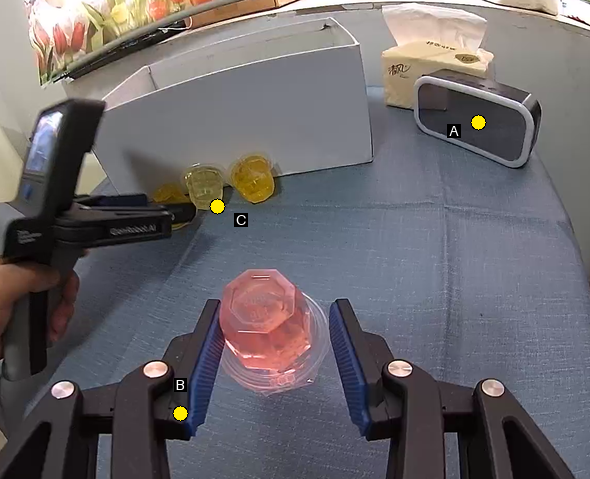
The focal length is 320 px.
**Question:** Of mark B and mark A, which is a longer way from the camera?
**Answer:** mark A

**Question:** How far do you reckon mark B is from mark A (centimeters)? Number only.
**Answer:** 32.5

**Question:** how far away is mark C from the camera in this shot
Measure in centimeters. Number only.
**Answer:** 30.1

